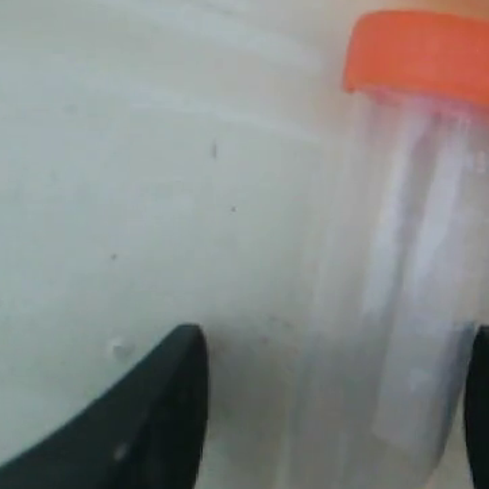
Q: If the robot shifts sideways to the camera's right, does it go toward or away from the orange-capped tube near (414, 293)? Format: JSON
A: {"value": "toward"}
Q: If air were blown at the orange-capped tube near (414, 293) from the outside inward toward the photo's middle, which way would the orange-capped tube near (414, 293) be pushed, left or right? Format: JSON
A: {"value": "left"}
